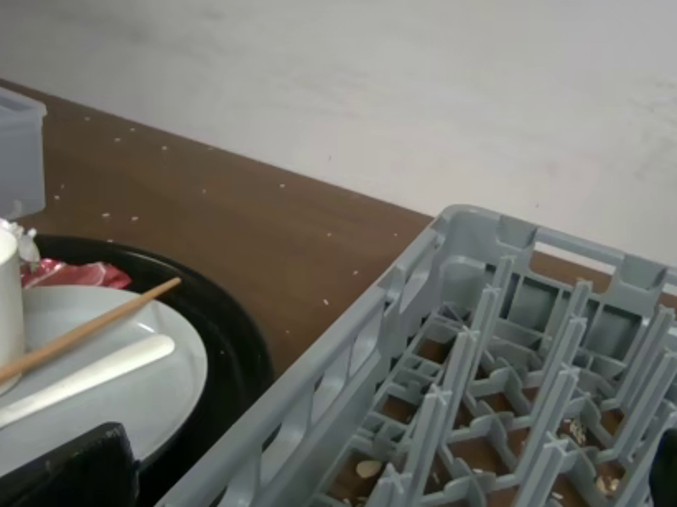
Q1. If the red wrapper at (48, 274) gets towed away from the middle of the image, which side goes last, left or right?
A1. Right

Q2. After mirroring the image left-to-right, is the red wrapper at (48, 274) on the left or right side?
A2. Right

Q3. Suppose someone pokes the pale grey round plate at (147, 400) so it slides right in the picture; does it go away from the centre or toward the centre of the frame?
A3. Toward the centre

